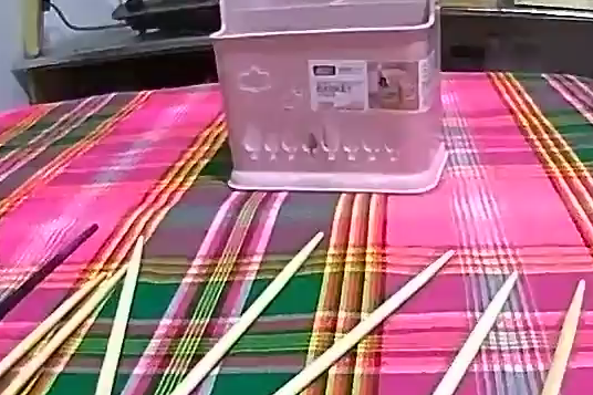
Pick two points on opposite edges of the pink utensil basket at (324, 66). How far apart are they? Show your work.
Physical size: about 14.3 cm
Opposite edges: (222, 91), (438, 81)
Size in the image = sqrt((438 - 222)^2 + (91 - 81)^2) = 216 px
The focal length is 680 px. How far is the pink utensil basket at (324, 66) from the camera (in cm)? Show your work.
Distance = focal length * physical size / size in the image = 680 * 14.3 / 216 = 45.0 cm
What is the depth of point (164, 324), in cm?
32.1
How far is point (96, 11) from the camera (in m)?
1.69
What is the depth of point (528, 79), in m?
0.73
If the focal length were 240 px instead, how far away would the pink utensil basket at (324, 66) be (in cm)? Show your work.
Distance = focal length * physical size / size in the image = 240 * 14.3 / 216 = 15.9 cm
